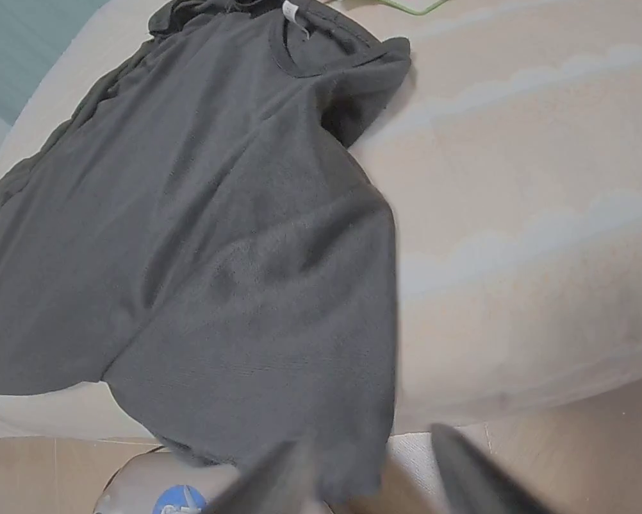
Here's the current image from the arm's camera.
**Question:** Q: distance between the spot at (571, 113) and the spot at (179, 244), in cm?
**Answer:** approx. 19.6 cm

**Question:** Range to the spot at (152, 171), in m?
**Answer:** approx. 0.211 m

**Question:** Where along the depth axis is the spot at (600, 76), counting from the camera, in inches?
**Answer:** approx. 4.4 in

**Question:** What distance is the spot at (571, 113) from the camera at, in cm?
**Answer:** approx. 11.3 cm

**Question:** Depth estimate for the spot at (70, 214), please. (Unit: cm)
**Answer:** approx. 25.0 cm

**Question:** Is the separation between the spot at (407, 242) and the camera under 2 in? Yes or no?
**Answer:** no

